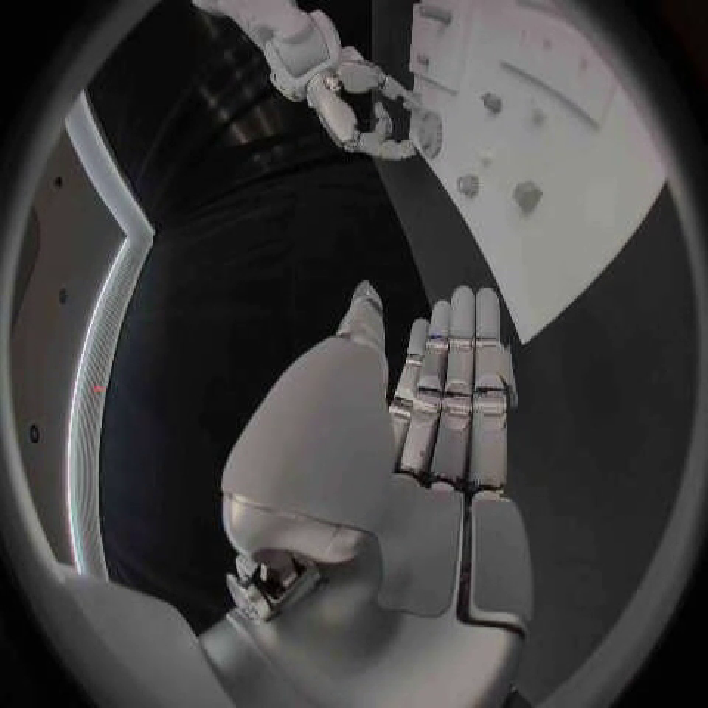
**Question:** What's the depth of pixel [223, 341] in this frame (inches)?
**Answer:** Approx. 29.7 in.

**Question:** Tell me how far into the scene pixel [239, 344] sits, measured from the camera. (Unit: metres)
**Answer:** Approx. 0.741 m.

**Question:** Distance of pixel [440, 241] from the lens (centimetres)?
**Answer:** Approx. 30.8 cm.

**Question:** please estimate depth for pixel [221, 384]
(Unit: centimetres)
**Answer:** Approx. 67.5 cm.

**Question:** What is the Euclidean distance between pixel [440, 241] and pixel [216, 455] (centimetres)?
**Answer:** Approx. 81.9 cm.

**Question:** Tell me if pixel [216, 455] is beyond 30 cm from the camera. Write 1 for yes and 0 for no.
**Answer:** 1

